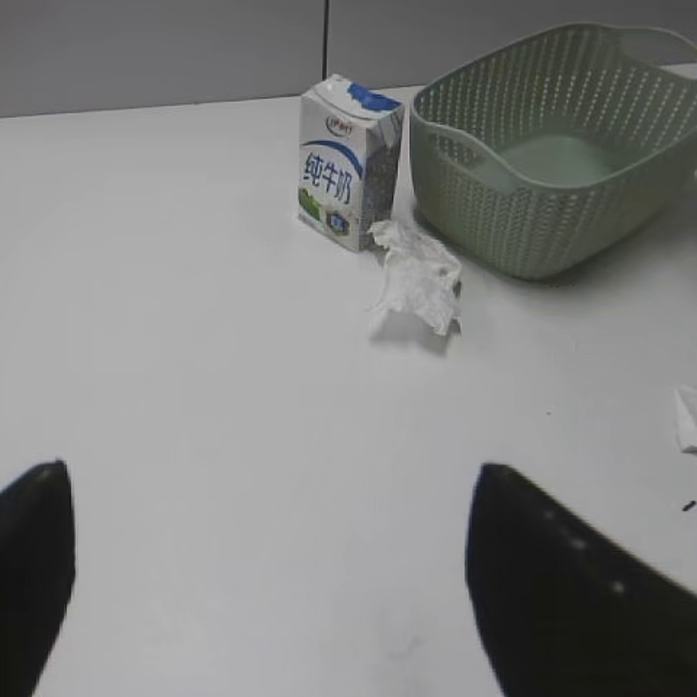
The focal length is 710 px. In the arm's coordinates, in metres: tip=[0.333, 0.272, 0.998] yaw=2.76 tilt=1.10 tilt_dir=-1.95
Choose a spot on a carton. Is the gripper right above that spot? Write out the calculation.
Carton: pixel (347, 163)
Spot straight below the gripper: below the picture
Gap right in the picture ≈ 0.061 m
Gap up in the picture ≈ 0.358 m
Picture right, in the arm's axes = (cos(yaw), sin(yaw)) = (cos(2.76), sin(2.76)) = (-0.928, 0.372)
Picture up, in the arm's axes = (-sin(yaw), cos(yaw)) = (-0.372, -0.928)
Move = gap right × picture right + gap up × picture up = 0.061 × (-0.928, 0.372) + 0.358 × (-0.372, -0.928) = (-0.190, -0.310) m
Goal = tip + move = (0.333, 0.272) + (-0.190, -0.310) = (0.143, -0.038) m
Length of the move = √((-0.190)² + (-0.310)²) = 0.364 m
Lined up (within 0.02 m)? 0.364 ≥ 0.02, so no
